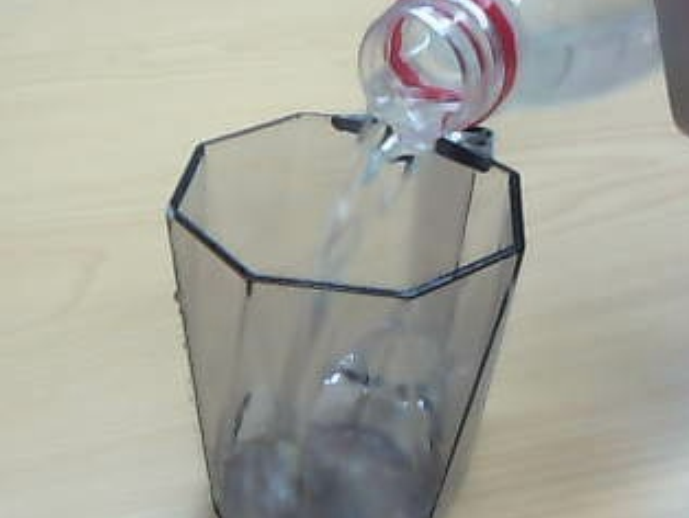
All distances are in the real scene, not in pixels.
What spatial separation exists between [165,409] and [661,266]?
0.200 m

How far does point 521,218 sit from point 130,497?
13.9 cm

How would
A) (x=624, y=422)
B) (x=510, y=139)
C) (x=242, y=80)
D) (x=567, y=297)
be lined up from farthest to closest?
(x=242, y=80)
(x=510, y=139)
(x=567, y=297)
(x=624, y=422)

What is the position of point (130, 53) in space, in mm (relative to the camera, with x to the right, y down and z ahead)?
(-118, -113, 538)

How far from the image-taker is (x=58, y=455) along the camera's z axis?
11.47 inches

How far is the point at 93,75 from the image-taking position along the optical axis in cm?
51.2

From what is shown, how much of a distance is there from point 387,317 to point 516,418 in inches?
5.18

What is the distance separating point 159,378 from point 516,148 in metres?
0.222

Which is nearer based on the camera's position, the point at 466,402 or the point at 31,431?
the point at 466,402

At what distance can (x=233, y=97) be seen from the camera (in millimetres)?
500

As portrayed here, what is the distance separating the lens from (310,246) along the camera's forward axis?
0.897 feet

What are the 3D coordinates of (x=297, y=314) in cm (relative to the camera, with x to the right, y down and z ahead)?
(-1.0, 1.1, 20.4)

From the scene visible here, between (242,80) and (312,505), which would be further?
(242,80)

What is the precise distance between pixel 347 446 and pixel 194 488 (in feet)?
0.242

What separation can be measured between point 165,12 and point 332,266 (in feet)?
1.187

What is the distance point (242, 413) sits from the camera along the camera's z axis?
0.751ft

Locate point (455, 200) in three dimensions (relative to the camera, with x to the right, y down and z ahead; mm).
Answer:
(28, -15, 259)

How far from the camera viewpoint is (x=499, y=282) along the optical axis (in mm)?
211

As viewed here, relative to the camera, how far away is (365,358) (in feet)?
0.693

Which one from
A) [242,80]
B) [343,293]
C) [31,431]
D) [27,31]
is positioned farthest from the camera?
[27,31]

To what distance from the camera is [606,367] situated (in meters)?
0.343

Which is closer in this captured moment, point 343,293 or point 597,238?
point 343,293

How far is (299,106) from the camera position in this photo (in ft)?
1.621
